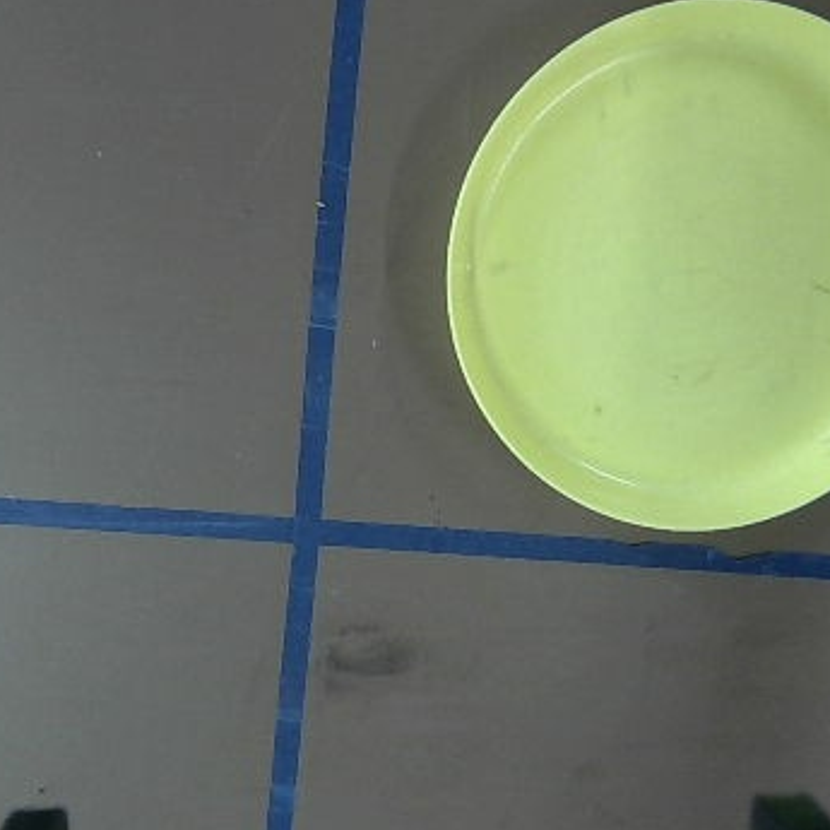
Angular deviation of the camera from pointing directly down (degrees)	12
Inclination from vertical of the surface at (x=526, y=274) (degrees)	88
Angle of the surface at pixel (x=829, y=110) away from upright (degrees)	70
